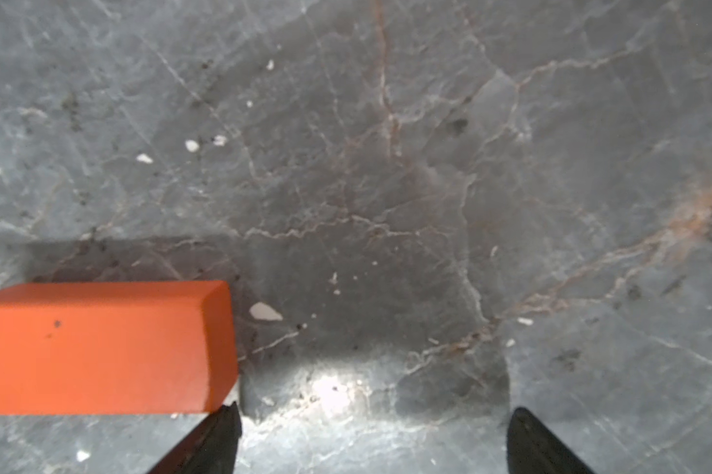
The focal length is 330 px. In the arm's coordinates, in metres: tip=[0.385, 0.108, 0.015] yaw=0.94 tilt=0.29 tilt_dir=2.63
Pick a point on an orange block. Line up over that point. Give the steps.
Orange block: pixel (98, 347)
Going straight down, the gripper lands at: (369, 408)
Error right in the image: about -0.067 m
Error up in the image: about 0.026 m
Image right, in the arm's axes = (cos(yaw), sin(yaw)) = (cos(0.94), sin(0.94)) = (0.590, 0.808)
Image up, in the arm's axes = (-sin(yaw), cos(yaw)) = (-0.808, 0.590)
Move = error right * image right + error up * image up = -0.067 * (0.590, 0.808) + 0.026 * (-0.808, 0.590) = (-0.061, -0.039) m
New position = tip + move = (0.385, 0.108) + (-0.061, -0.039) = (0.324, 0.069) m
Length of the move = sqrt((-0.061)^2 + (-0.039)^2) = 0.072 m
Lined up to begin with (within 0.02 m)? 0.072 >= 0.02, so no
